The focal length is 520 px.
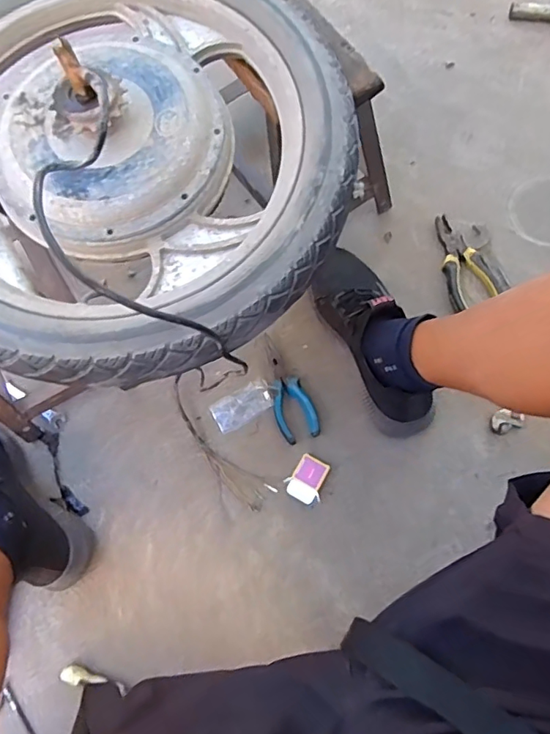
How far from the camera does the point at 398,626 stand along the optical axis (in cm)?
43.5

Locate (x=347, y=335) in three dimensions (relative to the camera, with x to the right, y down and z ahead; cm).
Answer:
(9.7, -4.2, 69.9)

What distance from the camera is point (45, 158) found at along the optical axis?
0.47 metres

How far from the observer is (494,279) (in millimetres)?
776

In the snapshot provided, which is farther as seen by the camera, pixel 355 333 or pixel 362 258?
pixel 362 258

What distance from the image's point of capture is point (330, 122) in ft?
1.57

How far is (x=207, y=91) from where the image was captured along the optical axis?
1.624 ft

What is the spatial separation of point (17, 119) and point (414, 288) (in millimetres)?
544

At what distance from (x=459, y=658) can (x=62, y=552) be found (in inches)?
19.15

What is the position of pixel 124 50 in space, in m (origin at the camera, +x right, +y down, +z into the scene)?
(-0.141, -0.296, 0.496)

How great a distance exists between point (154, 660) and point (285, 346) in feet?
1.48

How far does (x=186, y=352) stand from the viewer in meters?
0.44

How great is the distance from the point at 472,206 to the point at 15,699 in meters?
0.93

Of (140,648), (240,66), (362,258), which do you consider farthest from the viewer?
(362,258)

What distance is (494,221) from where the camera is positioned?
800 mm

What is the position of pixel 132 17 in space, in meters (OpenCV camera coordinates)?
(-0.146, -0.358, 0.542)

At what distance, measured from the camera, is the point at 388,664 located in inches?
16.12

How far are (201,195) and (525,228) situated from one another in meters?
0.56

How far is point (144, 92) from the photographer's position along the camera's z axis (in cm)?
48.0

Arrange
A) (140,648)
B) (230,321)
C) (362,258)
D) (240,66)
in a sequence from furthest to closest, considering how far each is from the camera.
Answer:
(362,258) → (140,648) → (240,66) → (230,321)

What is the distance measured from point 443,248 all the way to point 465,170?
0.14 meters

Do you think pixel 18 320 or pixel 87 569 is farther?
pixel 87 569
